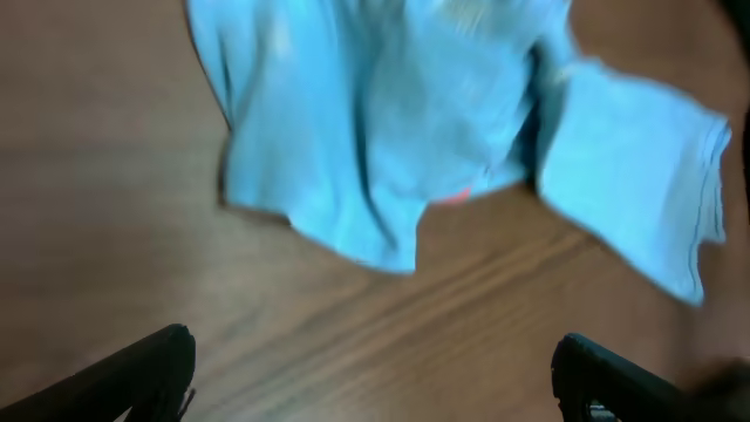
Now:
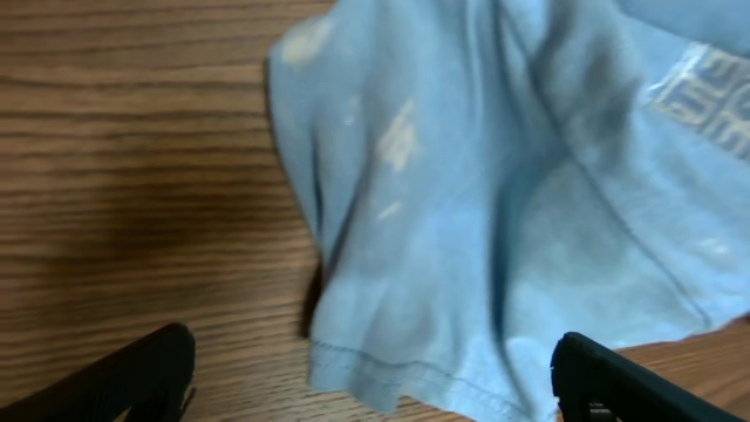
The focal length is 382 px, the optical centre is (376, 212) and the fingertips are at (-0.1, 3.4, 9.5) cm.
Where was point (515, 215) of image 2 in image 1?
[364, 95]
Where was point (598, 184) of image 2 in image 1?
[401, 56]
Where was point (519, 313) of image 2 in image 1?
[376, 168]
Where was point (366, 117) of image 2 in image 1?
[256, 23]
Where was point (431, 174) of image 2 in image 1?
[305, 65]
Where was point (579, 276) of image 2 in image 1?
[408, 127]
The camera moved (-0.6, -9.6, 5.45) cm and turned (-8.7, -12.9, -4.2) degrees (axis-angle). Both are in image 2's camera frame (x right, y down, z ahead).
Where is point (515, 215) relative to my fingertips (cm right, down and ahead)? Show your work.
In image 1: (364, 95)
Lens distortion: small
With the camera's turn undone = (364, 95) rotated by (8.7, 12.9, 4.2) degrees = (465, 27)
Parallax in y = 27 - 215 = -188 px
Pixels from centre = 27 - 212 = -185 px
Depth = (focal length · move down - pixels from centre · move ahead) / parallax = (382 · (-9.6) - (-185) · 5.45) / (-188) = (-3667.2 - (-1008.25)) / (-188) = -2658.95 / (-188) = 14.1 cm
Right of the camera = (x - centre x) · depth / focal length = (515 - 376) · 14.1 / 382 = 5.1 cm
Down from the camera = (y - centre y) · depth / focal length = (215 - 212) · 14.1 / 382 = 0.1 cm
From the fingertips = (right, down, depth) - fingertips = (5.1, 0.1, 14.1) - (-0.1, 3.4, 9.5) = (5.2, -3.3, 4.6) cm
If I closed now, would that point be between the fingertips? no
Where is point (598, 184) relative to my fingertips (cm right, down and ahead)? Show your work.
In image 1: (401, 56)
Lens distortion: small
With the camera's turn undone = (401, 56) rotated by (8.7, 12.9, 4.2) degrees = (512, -20)
Parallax in y = -20 - 184 = -204 px
Pixels from centre = -20 - 212 = -232 px
Depth = (focal length · move down - pixels from centre · move ahead) / parallax = (382 · (-9.6) - (-232) · 5.45) / (-204) = (-3667.2 - (-1264.4)) / (-204) = -2402.8 / (-204) = 11.8 cm
Right of the camera = (x - centre x) · depth / focal length = (598 - 376) · 11.8 / 382 = 6.9 cm
Down from the camera = (y - centre y) · depth / focal length = (184 - 212) · 11.8 / 382 = -0.9 cm
From the fingertips = (right, down, depth) - fingertips = (6.9, -0.9, 11.8) - (-0.1, 3.4, 9.5) = (7.0, -4.3, 2.3) cm
If I closed now, would that point be between the fingertips? no
